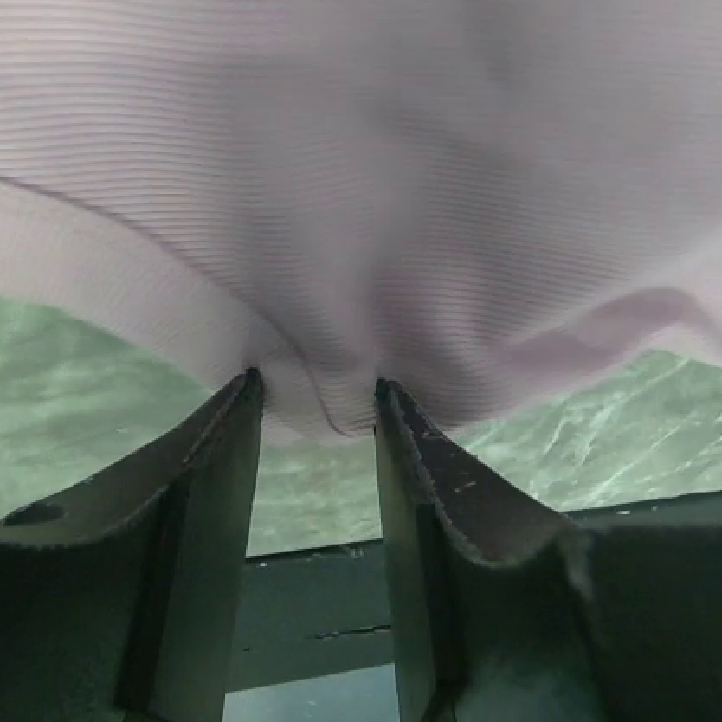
Horizontally, the ribbed fabric near (475, 149) is offset from the gripper to the right.
The distance between the lens and the ribbed fabric near (475, 149) is 12.7 centimetres.
